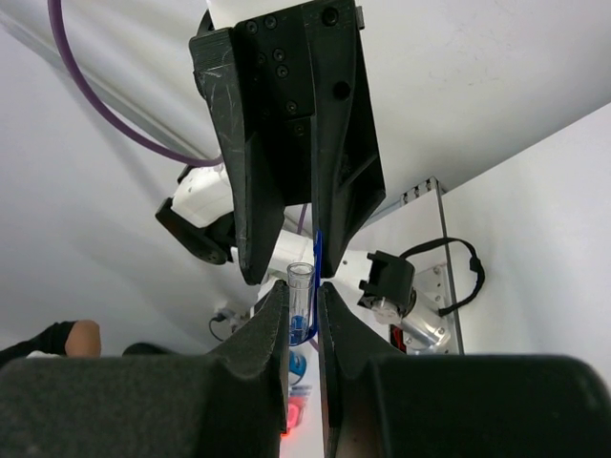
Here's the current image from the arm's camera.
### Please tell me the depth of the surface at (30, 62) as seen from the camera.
74.3 centimeters

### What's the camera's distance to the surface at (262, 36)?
18.3 centimeters

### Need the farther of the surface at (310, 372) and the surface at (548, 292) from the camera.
the surface at (310, 372)

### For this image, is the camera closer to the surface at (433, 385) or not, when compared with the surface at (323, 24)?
yes

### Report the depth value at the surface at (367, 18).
62.8 centimeters

